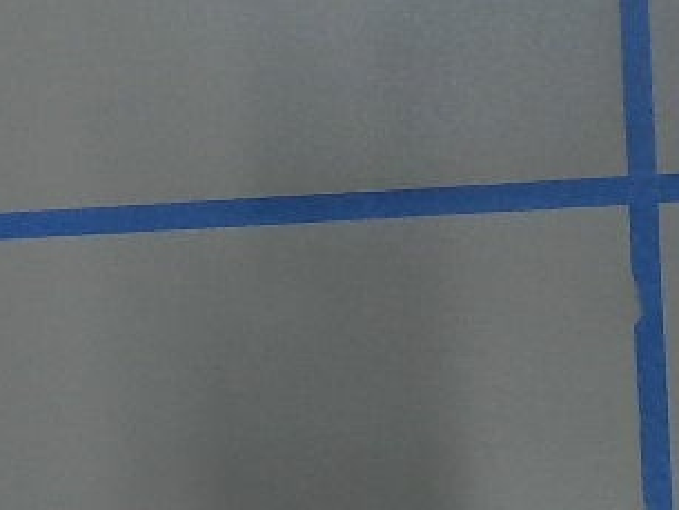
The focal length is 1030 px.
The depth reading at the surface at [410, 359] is 36 cm.
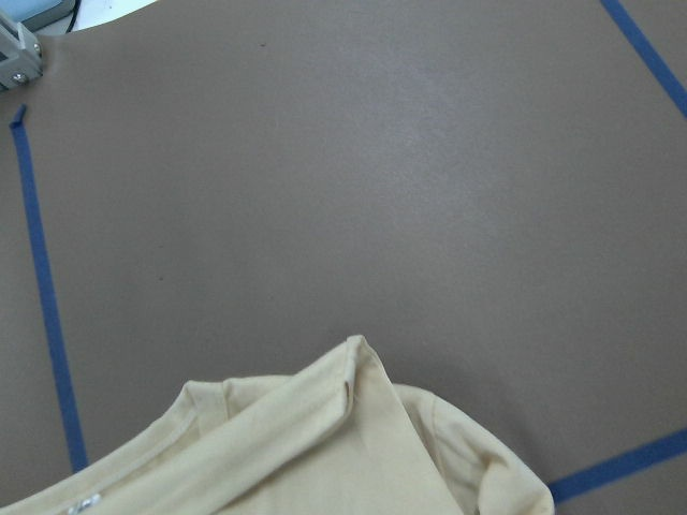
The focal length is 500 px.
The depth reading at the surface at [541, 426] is 25 cm.
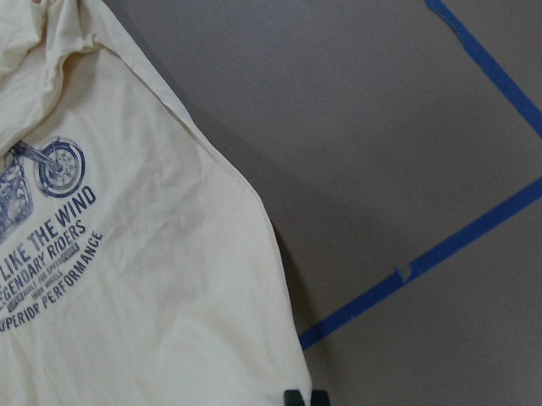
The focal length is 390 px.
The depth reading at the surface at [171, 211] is 30 cm.
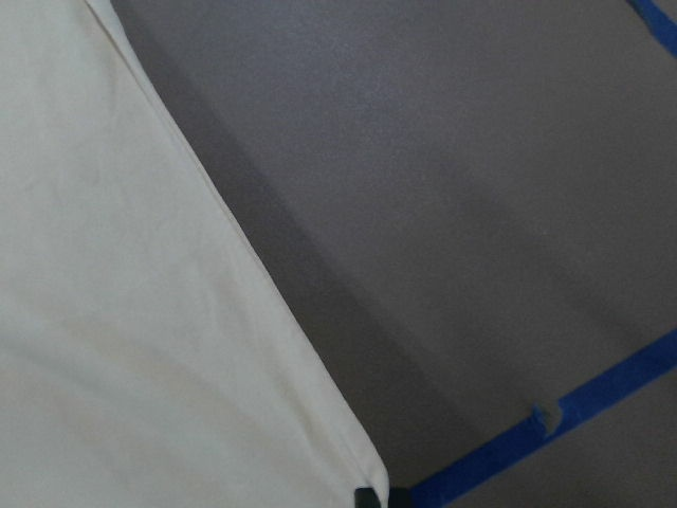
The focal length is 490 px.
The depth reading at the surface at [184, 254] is 21 cm.
